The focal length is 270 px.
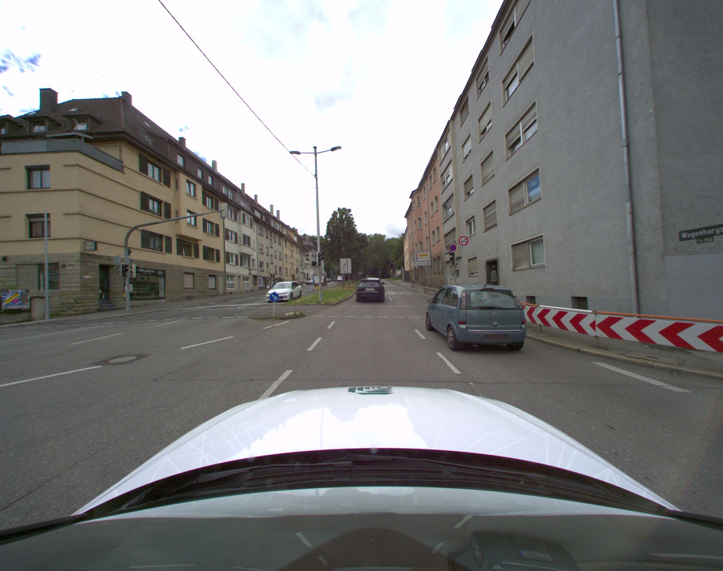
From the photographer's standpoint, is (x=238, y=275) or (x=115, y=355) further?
(x=238, y=275)

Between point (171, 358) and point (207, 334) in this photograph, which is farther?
point (207, 334)

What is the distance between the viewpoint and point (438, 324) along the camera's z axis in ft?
25.3

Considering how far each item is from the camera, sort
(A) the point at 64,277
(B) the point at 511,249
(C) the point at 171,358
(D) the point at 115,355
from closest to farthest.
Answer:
(C) the point at 171,358 → (D) the point at 115,355 → (B) the point at 511,249 → (A) the point at 64,277

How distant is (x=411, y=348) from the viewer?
673 cm

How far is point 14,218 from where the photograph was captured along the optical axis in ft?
55.5

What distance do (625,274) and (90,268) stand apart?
26711 millimetres

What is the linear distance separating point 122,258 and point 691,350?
2877 cm

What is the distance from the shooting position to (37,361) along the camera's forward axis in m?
5.75

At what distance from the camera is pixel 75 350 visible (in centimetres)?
675

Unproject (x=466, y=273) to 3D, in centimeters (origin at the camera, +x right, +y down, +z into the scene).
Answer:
(724, -71, 1953)

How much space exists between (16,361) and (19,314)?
44.8ft

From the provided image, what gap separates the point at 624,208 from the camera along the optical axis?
728 centimetres

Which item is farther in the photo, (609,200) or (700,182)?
(609,200)

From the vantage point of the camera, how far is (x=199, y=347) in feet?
22.2

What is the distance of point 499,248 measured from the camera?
14.4m

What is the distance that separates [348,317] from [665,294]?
9.73 m

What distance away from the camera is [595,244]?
8299 millimetres

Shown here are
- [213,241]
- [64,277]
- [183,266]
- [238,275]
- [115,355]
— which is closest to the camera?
[115,355]

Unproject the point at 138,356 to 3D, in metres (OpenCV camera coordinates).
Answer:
(-5.17, 1.62, 6.14)

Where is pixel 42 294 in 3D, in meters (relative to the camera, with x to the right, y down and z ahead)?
(-20.16, 0.68, 16.82)

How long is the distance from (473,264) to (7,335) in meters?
22.5

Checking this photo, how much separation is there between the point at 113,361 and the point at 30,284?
19.2 m
